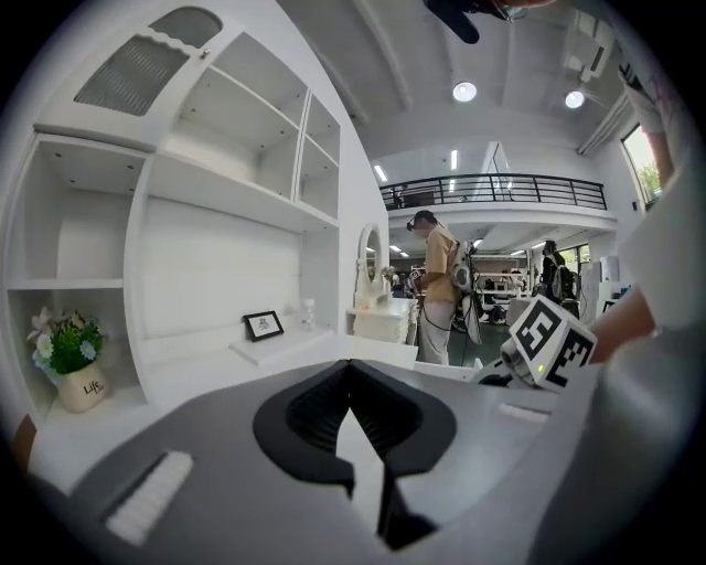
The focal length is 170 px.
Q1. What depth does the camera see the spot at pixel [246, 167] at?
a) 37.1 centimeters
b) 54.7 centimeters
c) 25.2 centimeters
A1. b

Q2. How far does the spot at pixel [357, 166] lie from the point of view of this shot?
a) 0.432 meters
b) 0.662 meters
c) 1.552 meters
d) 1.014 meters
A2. c

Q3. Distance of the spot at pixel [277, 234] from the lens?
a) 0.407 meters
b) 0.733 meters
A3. b

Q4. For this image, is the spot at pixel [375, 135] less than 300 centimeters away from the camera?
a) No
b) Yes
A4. a

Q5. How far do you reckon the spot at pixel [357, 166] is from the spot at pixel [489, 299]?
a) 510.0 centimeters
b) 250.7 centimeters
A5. a

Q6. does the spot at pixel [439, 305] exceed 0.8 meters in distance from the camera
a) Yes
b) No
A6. a

